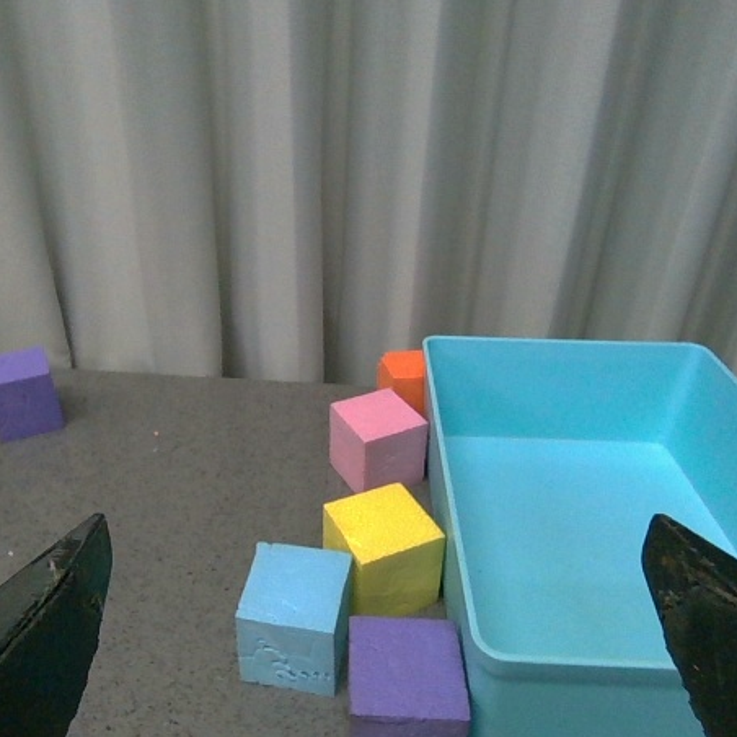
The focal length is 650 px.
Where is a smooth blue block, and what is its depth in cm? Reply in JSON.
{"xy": [294, 610], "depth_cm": 36.8}
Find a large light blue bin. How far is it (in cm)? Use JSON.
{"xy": [564, 442], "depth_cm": 59.9}
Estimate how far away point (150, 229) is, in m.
0.624
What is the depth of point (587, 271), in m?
0.682
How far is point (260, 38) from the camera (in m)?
0.547
